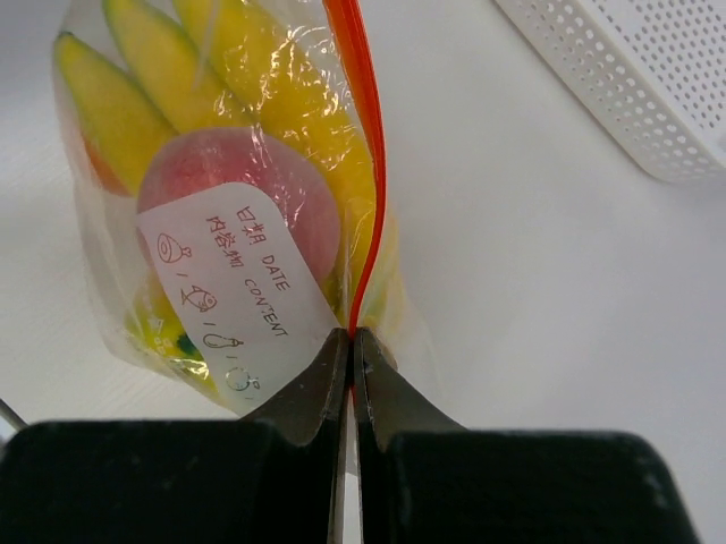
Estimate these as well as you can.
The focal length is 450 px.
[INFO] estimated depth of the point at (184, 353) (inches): 6.1
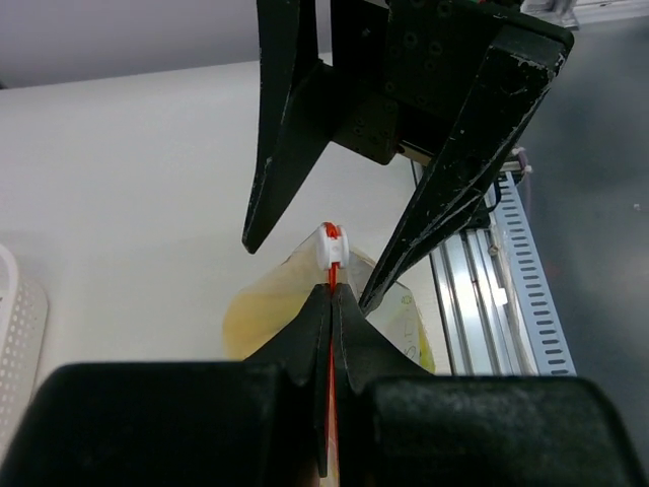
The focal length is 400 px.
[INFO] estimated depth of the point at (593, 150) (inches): 21.6
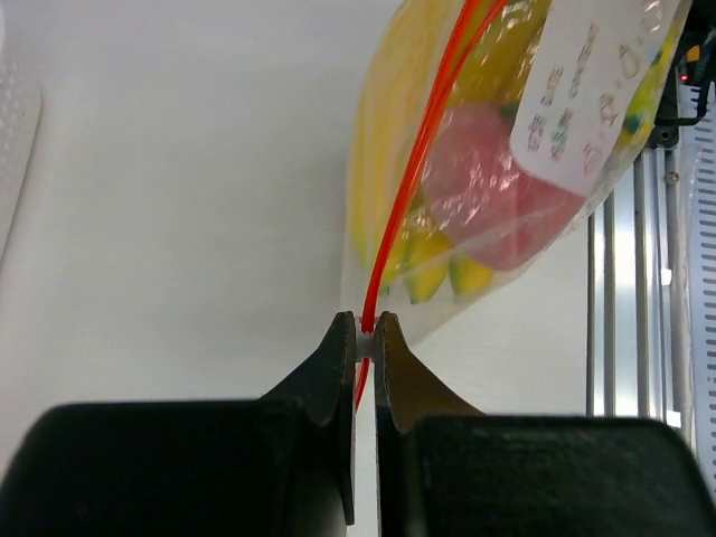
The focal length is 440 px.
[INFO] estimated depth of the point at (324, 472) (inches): 2.1
